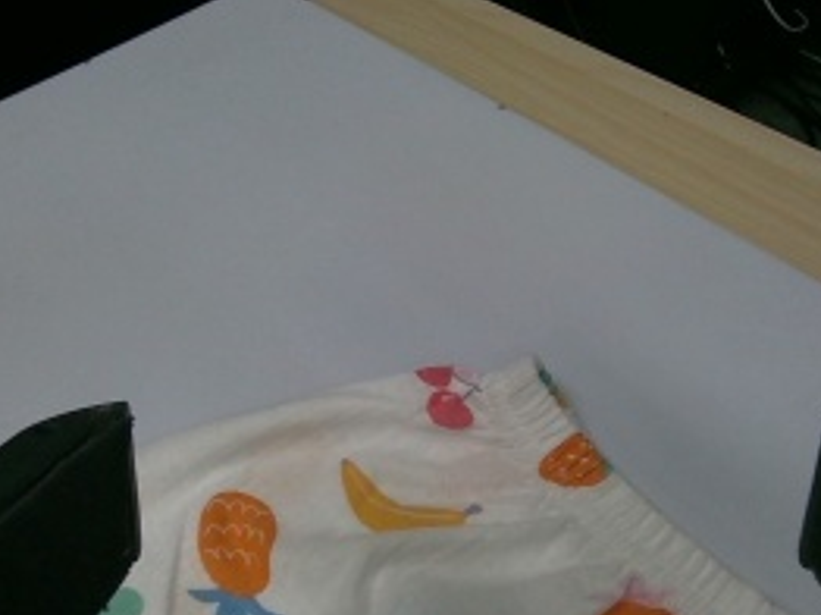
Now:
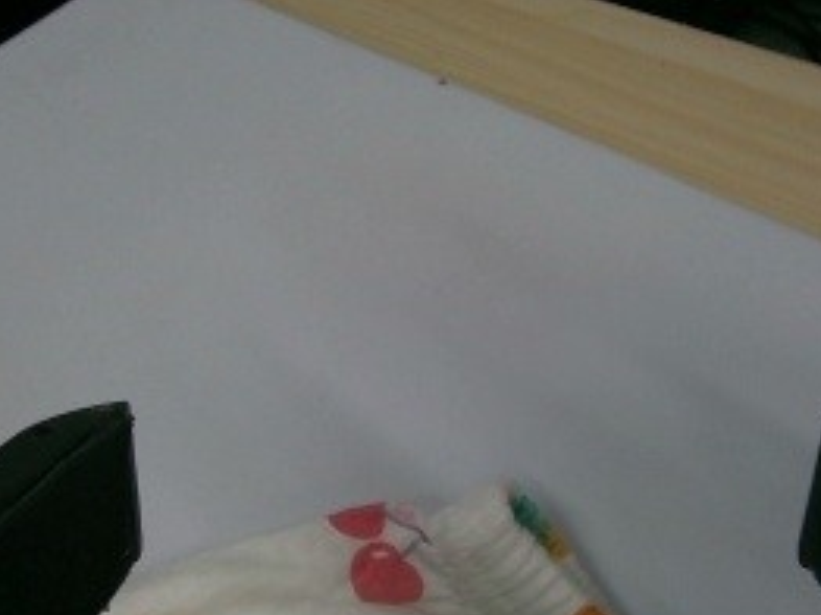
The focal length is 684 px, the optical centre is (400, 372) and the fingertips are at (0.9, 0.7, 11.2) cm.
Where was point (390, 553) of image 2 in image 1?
[453, 397]
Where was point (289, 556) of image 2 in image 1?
[387, 393]
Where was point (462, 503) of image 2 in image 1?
[504, 368]
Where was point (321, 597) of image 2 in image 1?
[406, 420]
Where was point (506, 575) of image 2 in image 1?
[527, 411]
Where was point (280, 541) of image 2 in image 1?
[381, 384]
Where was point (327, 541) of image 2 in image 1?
[413, 385]
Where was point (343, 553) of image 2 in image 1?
[423, 394]
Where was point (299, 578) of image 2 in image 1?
[393, 406]
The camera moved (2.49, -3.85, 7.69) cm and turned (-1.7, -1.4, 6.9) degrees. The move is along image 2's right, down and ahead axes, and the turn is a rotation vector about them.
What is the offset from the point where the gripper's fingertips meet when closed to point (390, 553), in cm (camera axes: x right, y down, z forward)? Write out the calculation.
Match in image 1: (453, 397)
Lens distortion: small
With the camera's turn undone = (453, 397) rotated by (1.7, 1.4, -6.9) degrees = (471, 369)
Disparity in y = 369 − 553 = -184 px
Pixels from centre = 369 − 372 = -3 px
Depth = (focal length × move down − pixels from centre × move ahead) / disparity = (684 × (-3.85) − (-3) × 7.69) / (-184) = (-2633.4 − (-23.07)) / (-184) = -2610.33 / (-184) = 14.2 cm
Right of the camera = (x − centre x) × depth / focal length = (390 − 400) × 14.2 / 684 = -0.2 cm
Down from the camera = (y − centre y) × depth / focal length = (553 − 372) × 14.2 / 684 = 3.8 cm
From the fingertips = (right, down, depth) − fingertips = (-0.2, 3.8, 14.2) − (0.9, 0.7, 11.2) = (-1.1, 3.1, 3.0) cm
Between the fingers? no
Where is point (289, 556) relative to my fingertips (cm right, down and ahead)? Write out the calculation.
Match in image 1: (387, 393)
Lens distortion: small
With the camera's turn undone = (387, 393) rotated by (1.7, 1.4, -6.9) degrees = (405, 373)
Disparity in y = 373 − 556 = -183 px
Pixels from centre = 373 − 372 = 1 px
Depth = (focal length × move down − pixels from centre × move ahead) / disparity = (684 × (-3.85) − 1 × 7.69) / (-183) = (-2633.4 − 7.69) / (-183) = -2641.09 / (-183) = 14.4 cm
Right of the camera = (x − centre x) × depth / focal length = (289 − 400) × 14.4 / 684 = -2.3 cm
Down from the camera = (y − centre y) × depth / focal length = (556 − 372) × 14.4 / 684 = 3.9 cm
From the fingertips = (right, down, depth) − fingertips = (-2.3, 3.9, 14.4) − (0.9, 0.7, 11.2) = (-3.2, 3.2, 3.2) cm
Between the fingers? no
